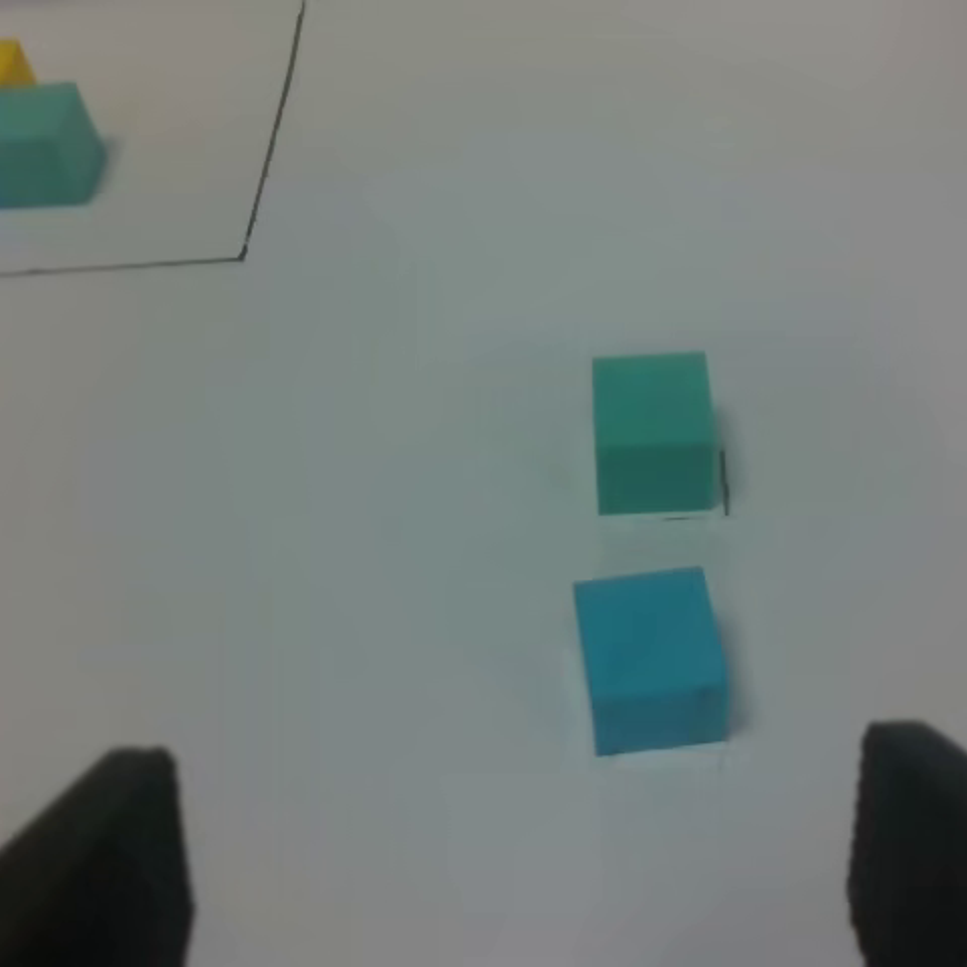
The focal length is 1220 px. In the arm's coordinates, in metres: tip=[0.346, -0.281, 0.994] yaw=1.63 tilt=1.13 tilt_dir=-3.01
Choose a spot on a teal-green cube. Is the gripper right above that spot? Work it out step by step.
Teal-green cube: pixel (653, 434)
Going straight down, the gripper lands: below the picture
Error right in the picture: about 0.040 m
Error up in the picture: about 0.228 m
Picture right, in the arm's axes = (cos(yaw), sin(yaw)) = (cos(1.63), sin(1.63)) = (-0.059, 0.998)
Picture up, in the arm's axes = (-sin(yaw), cos(yaw)) = (-0.998, -0.059)
Move = error right * picture right + error up * picture up = 0.040 * (-0.059, 0.998) + 0.228 * (-0.998, -0.059) = (-0.230, 0.026) m
Target = tip + move = (0.346, -0.281) + (-0.230, 0.026) = (0.116, -0.255) m
Distance to move = sqrt((-0.230)^2 + 0.026^2) = 0.231 m
Lined up (within 0.02 m)? 0.231 >= 0.02, so no
